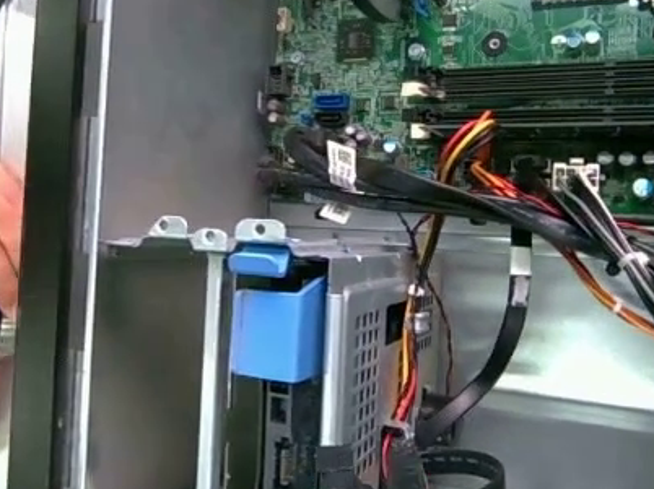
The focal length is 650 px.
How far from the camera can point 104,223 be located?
8.37 inches

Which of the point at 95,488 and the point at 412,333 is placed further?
the point at 412,333

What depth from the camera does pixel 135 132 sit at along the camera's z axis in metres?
0.253

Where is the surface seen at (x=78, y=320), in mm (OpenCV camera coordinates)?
(-80, 25, 211)

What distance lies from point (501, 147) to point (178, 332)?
169 millimetres

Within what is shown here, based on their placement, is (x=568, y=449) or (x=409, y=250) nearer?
(x=409, y=250)

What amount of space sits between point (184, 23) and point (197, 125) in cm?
4.5

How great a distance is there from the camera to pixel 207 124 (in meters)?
0.299

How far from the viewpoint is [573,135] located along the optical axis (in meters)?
0.279

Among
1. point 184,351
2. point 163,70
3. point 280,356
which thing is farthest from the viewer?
point 184,351

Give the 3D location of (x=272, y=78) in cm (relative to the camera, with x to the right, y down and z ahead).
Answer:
(-2.9, -9.0, 34.4)

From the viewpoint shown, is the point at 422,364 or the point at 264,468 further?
the point at 422,364

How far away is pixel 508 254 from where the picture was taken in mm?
319

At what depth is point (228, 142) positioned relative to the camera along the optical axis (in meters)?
0.318

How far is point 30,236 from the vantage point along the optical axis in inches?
8.32

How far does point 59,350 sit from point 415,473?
0.417ft

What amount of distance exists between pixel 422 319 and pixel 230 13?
0.569ft

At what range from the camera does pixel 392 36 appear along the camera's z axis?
325 millimetres

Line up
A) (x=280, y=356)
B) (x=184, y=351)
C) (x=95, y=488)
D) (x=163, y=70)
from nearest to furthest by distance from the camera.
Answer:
(x=280, y=356), (x=95, y=488), (x=163, y=70), (x=184, y=351)

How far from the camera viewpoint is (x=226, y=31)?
310 mm

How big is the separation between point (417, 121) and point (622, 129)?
0.292 ft

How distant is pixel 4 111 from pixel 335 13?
27.0 centimetres

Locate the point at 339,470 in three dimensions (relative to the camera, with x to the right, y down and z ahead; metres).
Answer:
(0.003, 0.050, 0.145)
